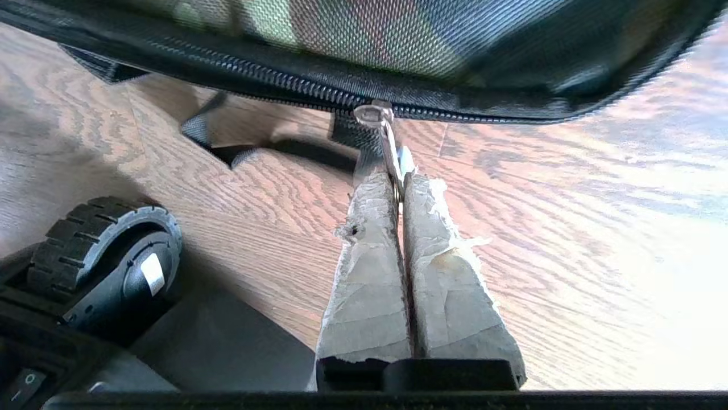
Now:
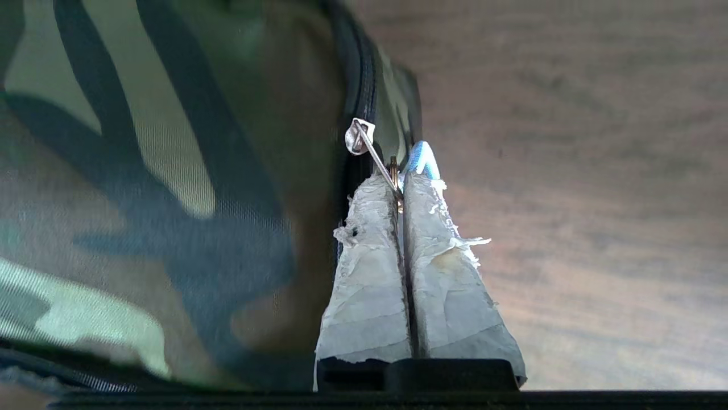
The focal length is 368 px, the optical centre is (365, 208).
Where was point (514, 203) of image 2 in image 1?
out of view
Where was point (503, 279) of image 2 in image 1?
out of view
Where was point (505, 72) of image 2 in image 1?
out of view
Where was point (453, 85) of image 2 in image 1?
out of view
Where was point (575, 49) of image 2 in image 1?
out of view
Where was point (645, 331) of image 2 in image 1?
out of view
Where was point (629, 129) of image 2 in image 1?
out of view
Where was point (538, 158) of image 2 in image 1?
out of view
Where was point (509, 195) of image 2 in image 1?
out of view
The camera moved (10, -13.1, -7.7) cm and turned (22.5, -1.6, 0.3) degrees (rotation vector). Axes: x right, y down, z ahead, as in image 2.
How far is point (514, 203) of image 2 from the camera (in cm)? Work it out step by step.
Same point in image 1: out of view, so can't triangulate
Depth by eye ≈ 27.7 cm
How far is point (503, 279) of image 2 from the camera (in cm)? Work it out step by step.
Same point in image 1: out of view, so can't triangulate
Depth by eye ≈ 29.2 cm
